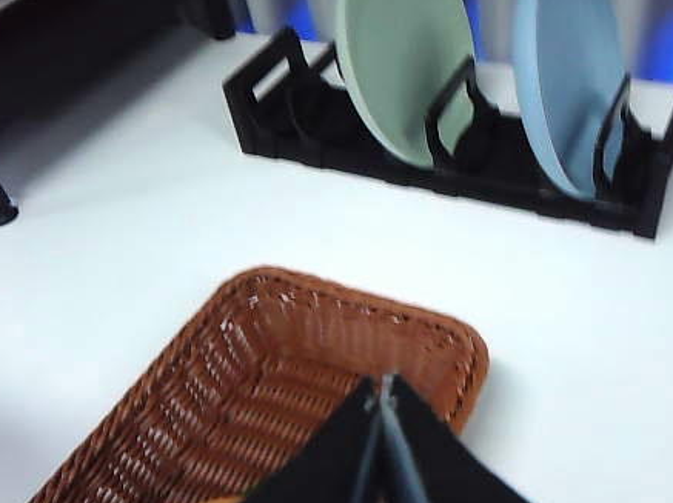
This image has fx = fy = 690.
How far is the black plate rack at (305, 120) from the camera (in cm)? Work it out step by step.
Real size ≈ 12.4 cm
Edges: (437, 191), (465, 61)
Apparent size = √((465 - 437)² + (191 - 61)²) = 133 px
Distance = focal length · real size / apparent size = 690 · 12.4 / 133 = 64.3 cm
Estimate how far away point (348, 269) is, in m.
0.579
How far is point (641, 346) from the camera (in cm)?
49.0
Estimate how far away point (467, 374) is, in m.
0.407
